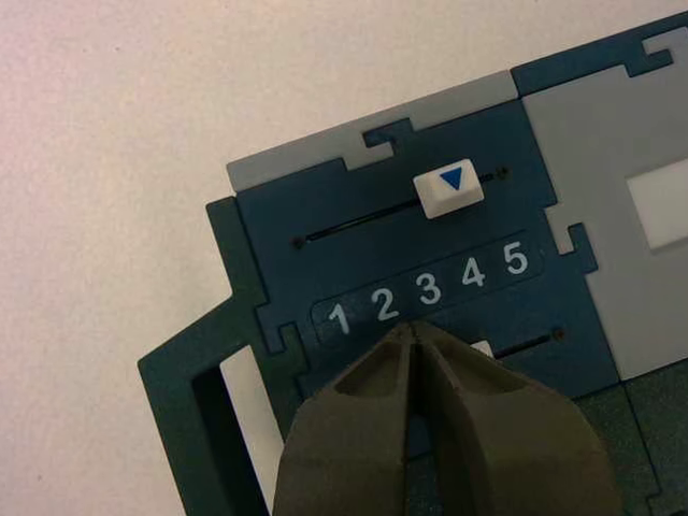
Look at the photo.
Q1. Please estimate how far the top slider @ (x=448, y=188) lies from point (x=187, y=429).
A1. 4.4 inches

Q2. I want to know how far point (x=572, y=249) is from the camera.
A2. 5.7 inches

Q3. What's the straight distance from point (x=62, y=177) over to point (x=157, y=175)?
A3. 2.0 inches

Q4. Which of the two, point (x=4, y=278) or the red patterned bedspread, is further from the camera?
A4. not in the image

